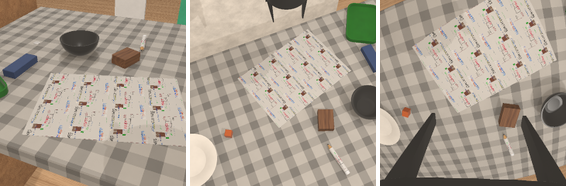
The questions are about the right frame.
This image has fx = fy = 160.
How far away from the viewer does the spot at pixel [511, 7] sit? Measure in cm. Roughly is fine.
33 cm
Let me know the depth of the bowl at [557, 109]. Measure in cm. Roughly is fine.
43 cm
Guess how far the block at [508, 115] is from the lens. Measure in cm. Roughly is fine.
42 cm
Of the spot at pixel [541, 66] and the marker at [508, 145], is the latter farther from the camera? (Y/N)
Y
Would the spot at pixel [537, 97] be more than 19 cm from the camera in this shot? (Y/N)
Y
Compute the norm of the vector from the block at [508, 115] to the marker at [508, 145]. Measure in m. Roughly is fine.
0.12 m
